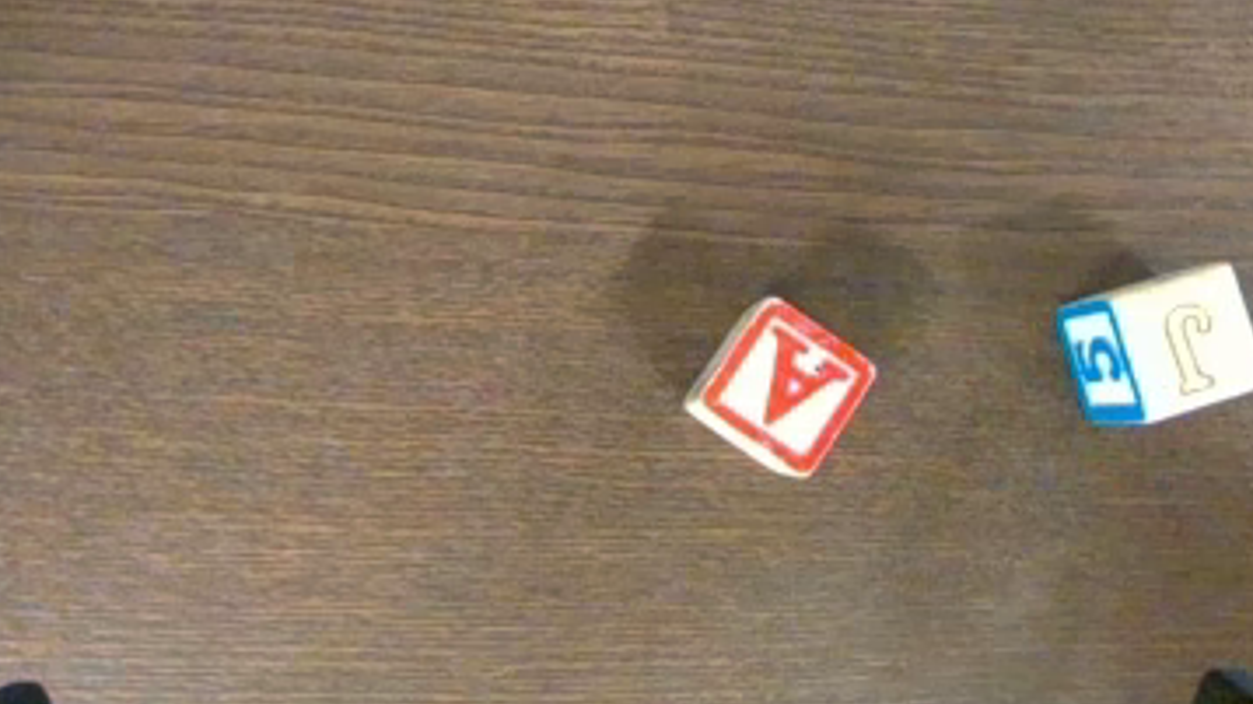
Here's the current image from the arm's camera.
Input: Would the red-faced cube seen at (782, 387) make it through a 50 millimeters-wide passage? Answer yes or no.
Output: Yes.
